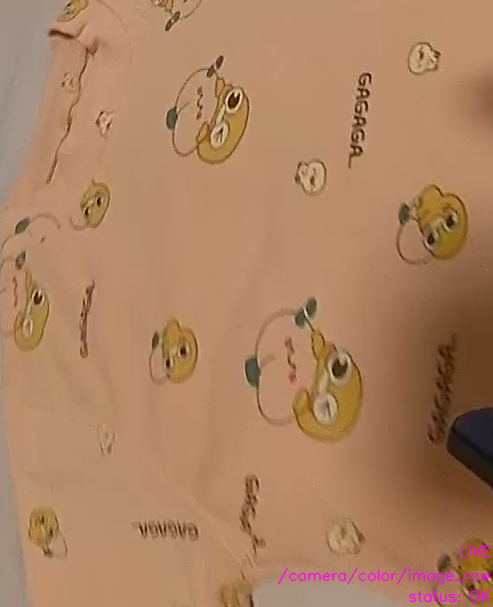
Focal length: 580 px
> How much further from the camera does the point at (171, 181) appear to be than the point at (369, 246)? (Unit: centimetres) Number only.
4.8
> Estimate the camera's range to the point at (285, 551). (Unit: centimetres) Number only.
19.4
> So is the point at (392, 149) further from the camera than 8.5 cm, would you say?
yes
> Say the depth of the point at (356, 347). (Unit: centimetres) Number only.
18.8
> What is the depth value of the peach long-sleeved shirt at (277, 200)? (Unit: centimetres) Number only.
20.8
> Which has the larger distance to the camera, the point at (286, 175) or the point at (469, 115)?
point at (286, 175)
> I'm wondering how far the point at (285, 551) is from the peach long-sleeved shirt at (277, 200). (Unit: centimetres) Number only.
12.8
